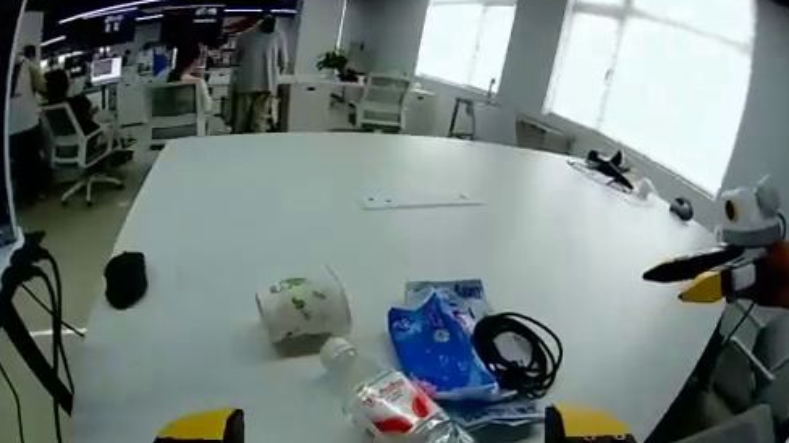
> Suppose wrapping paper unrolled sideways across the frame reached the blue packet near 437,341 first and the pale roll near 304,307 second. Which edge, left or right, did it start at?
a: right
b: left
a
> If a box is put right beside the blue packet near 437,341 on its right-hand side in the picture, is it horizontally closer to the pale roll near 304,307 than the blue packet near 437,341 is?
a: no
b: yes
a
